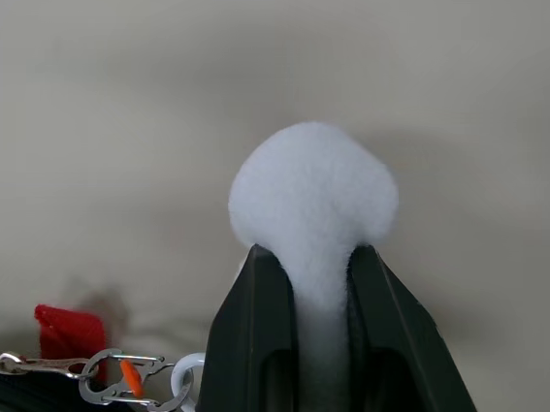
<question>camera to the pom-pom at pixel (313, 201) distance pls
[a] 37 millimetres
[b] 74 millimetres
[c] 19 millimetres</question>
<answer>[b] 74 millimetres</answer>
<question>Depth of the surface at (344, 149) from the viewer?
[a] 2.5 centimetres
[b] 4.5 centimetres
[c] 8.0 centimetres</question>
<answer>[c] 8.0 centimetres</answer>
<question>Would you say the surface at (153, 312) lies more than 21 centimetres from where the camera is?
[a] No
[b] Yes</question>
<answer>[a] No</answer>
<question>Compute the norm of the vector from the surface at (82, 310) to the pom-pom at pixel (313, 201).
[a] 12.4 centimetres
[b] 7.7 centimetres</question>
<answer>[a] 12.4 centimetres</answer>
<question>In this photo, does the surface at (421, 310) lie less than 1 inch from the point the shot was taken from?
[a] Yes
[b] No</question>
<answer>[b] No</answer>
